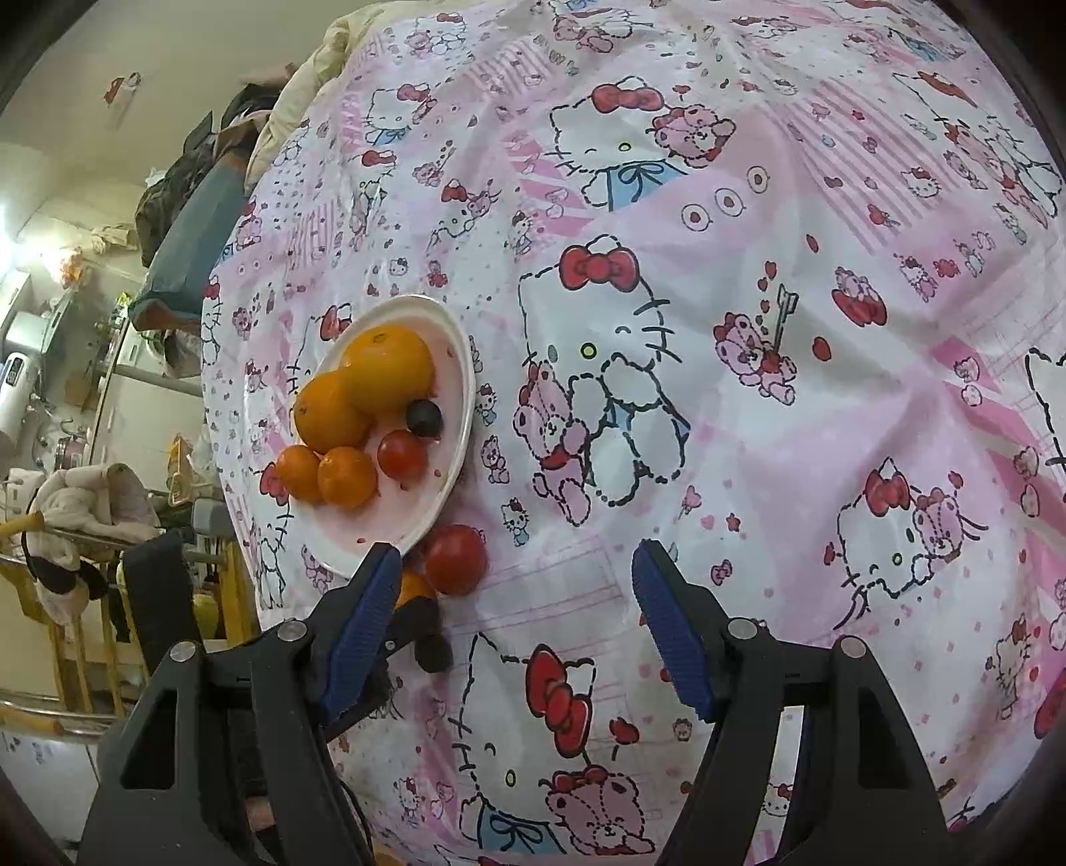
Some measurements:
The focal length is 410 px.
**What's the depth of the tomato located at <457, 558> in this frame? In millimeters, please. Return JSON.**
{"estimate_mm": 203}

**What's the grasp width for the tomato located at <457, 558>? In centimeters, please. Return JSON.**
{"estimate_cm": 3}

